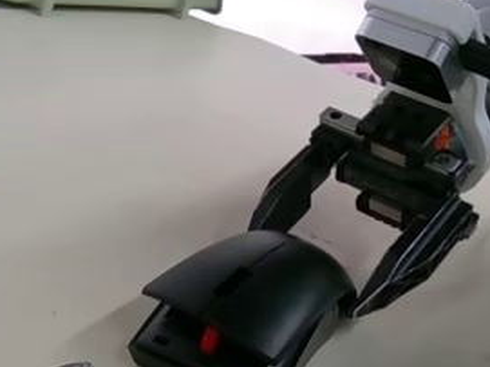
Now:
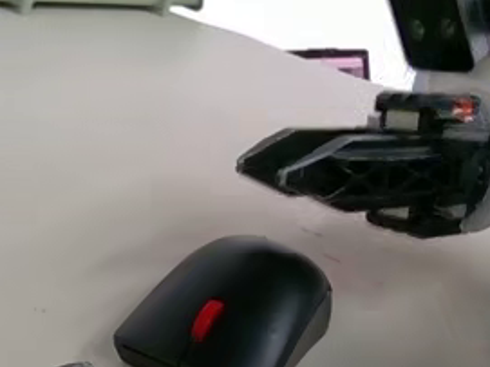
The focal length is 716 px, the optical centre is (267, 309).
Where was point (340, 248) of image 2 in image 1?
[354, 245]
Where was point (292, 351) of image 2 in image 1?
[302, 351]
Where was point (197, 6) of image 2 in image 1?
[216, 9]
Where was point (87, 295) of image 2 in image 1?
[99, 294]
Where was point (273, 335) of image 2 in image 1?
[283, 336]
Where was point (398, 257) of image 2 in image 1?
hidden
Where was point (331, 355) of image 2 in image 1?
[341, 358]
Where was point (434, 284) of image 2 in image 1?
[447, 289]
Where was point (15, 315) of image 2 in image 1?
[27, 312]
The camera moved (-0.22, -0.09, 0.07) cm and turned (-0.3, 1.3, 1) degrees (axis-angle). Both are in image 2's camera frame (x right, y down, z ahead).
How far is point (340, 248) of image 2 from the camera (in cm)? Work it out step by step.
Same point in image 1: (354, 245)
Lens distortion: small
Corrected for the turn = (354, 245) rotated by (0.3, -1.3, -1) degrees = (336, 240)
Parallax in y = 240 - 248 = -8 px, too small to triangulate
Depth by eye ≈ 37.9 cm
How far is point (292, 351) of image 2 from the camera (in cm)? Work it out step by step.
Same point in image 1: (302, 351)
Lens distortion: small
Corrected for the turn = (302, 351) rotated by (0.3, -1.3, -1) degrees = (286, 347)
Parallax in x = 286 - 292 = -6 px, too small to triangulate
Depth by eye ≈ 25.3 cm
